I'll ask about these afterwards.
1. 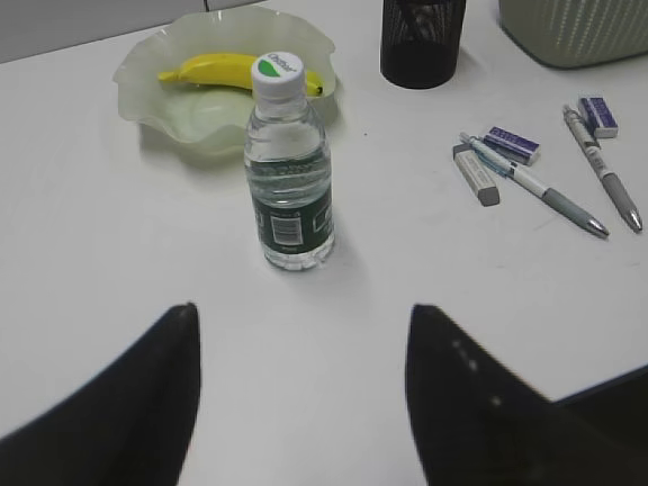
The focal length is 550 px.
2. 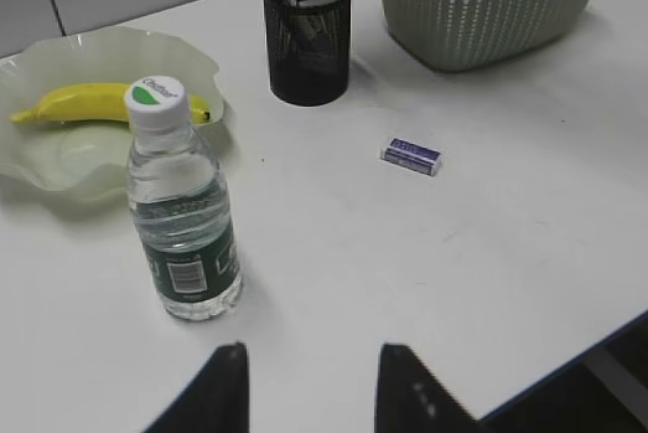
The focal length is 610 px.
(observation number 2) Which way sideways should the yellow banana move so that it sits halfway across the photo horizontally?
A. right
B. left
A

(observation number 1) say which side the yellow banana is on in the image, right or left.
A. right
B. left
B

